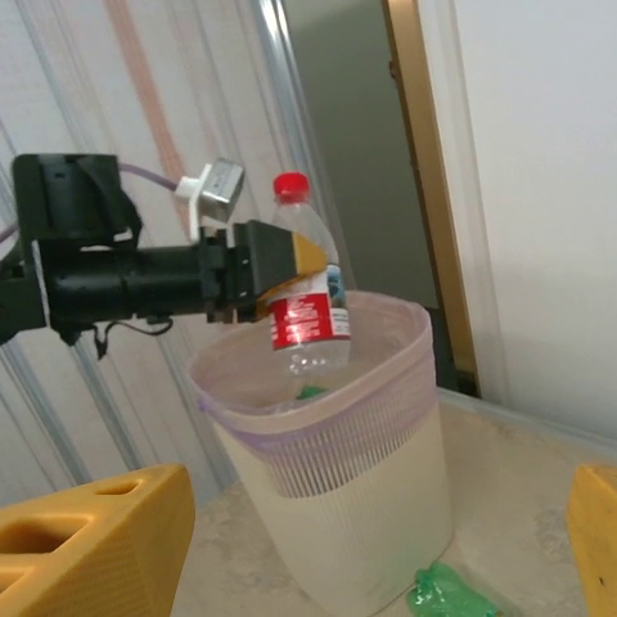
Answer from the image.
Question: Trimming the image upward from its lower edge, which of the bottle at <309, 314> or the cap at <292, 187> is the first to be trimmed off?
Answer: the bottle

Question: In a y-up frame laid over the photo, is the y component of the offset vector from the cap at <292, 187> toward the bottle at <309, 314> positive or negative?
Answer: negative

